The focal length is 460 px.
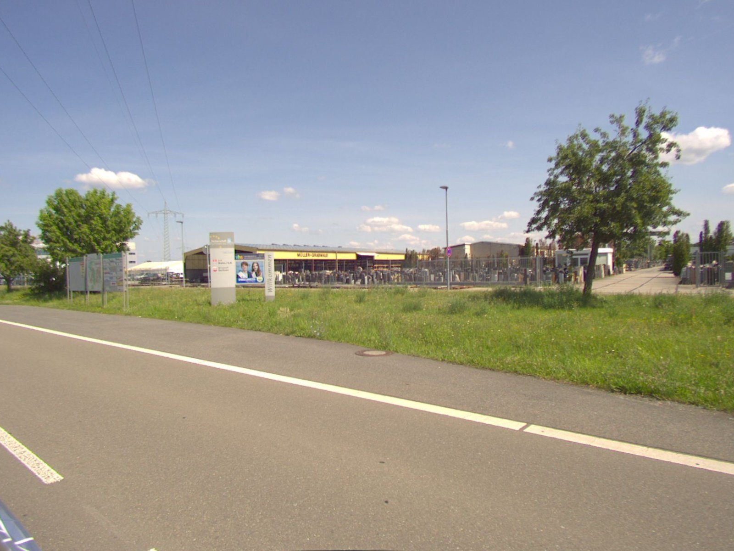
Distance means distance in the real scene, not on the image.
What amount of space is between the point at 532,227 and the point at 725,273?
1793 centimetres

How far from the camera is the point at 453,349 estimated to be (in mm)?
9779

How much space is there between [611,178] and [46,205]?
3198 centimetres

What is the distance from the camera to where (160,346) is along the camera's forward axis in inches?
417

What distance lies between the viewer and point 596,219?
12744 mm

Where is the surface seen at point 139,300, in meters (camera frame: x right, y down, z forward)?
(-12.49, 1.32, 24.62)

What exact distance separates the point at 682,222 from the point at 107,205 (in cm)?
3112

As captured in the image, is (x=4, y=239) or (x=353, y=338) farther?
(x=4, y=239)

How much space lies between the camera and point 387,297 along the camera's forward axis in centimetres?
1867

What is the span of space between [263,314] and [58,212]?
23261 mm

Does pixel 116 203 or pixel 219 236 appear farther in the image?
pixel 116 203

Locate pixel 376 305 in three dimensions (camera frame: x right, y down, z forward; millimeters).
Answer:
(334, 1051, 16418)

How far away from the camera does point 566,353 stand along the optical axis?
8.45 meters

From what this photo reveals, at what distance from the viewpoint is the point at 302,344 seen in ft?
34.6

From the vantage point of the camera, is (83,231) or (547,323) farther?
(83,231)

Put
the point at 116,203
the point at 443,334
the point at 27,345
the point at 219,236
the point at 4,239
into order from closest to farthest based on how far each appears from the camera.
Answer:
the point at 443,334, the point at 27,345, the point at 219,236, the point at 116,203, the point at 4,239

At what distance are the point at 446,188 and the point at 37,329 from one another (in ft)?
73.8

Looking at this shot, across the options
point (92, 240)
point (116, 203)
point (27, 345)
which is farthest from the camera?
point (116, 203)

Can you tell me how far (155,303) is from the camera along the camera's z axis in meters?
22.5

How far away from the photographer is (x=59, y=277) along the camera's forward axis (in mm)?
34090

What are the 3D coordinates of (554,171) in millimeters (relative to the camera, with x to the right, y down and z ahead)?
(5659, -3038, 14052)

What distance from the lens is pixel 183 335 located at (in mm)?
12587

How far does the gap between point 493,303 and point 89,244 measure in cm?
2584
